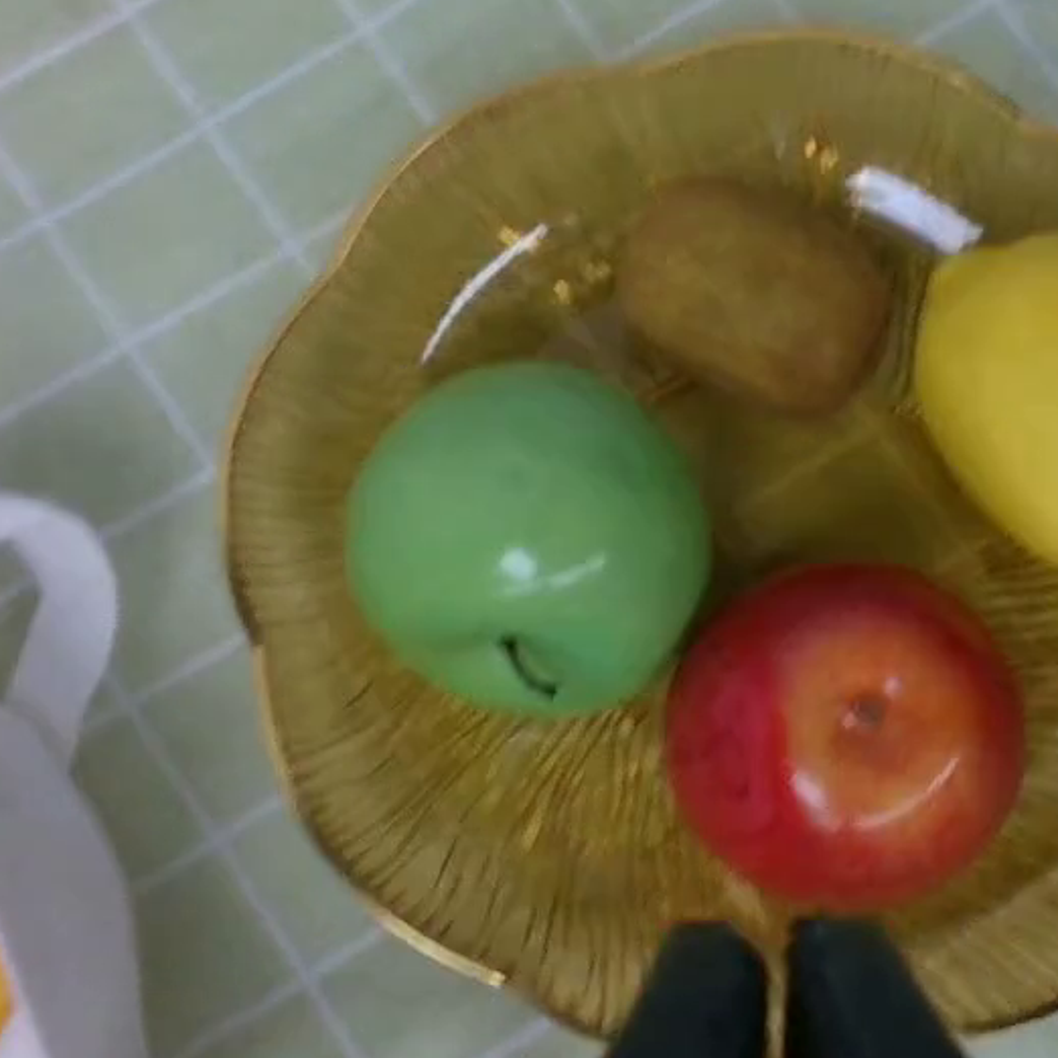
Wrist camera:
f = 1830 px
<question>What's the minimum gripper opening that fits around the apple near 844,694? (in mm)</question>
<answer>73</answer>
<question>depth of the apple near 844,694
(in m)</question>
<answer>0.371</answer>
